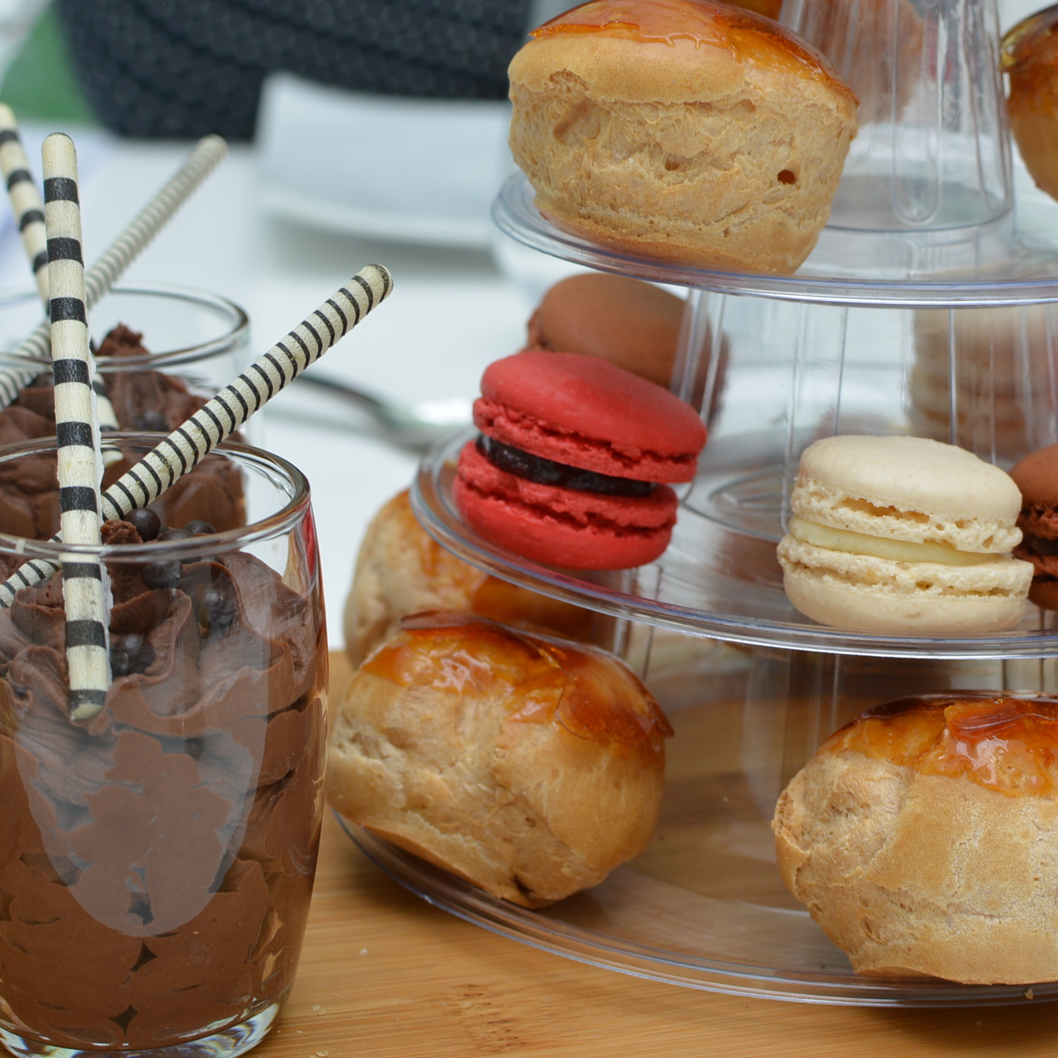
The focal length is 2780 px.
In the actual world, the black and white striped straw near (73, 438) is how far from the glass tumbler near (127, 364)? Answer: Looks like 0.090 metres.
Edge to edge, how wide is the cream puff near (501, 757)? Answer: About 0.060 metres, judging by the image.
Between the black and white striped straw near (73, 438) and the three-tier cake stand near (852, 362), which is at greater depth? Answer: The three-tier cake stand is the farther one.
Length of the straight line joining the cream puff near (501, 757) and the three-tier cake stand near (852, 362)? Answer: About 0.109 metres apart.
